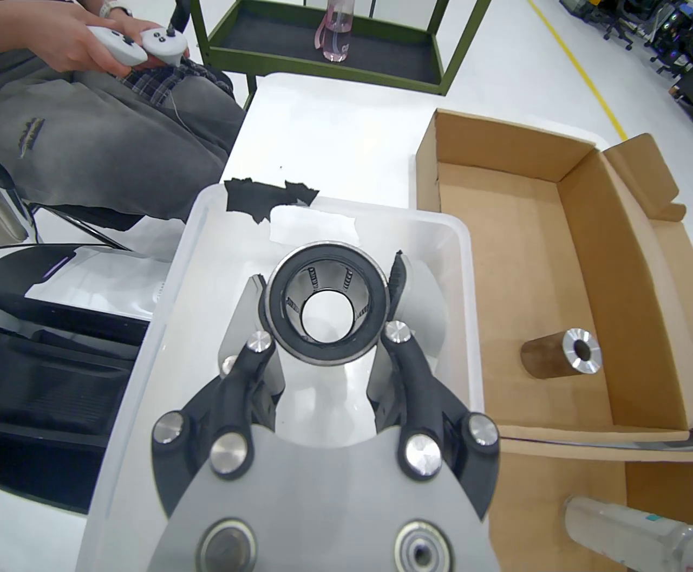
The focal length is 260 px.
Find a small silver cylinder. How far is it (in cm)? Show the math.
Location: (571, 352)
Edges: (558, 332), (563, 376)
Size in the image = √((563 − 558)² + (376 − 332)²) = 44 px
Physical size ≈ 3.7 cm
Distance = focal length × physical size / size in the image = 260 × 3.7 / 44 = 21.9 cm
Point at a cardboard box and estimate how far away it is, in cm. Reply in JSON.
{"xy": [581, 239], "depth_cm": 30.0}
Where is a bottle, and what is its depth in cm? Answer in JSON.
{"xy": [338, 18], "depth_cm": 68.1}
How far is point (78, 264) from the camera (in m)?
0.496
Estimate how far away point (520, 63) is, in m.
1.718
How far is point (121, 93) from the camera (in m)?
0.412
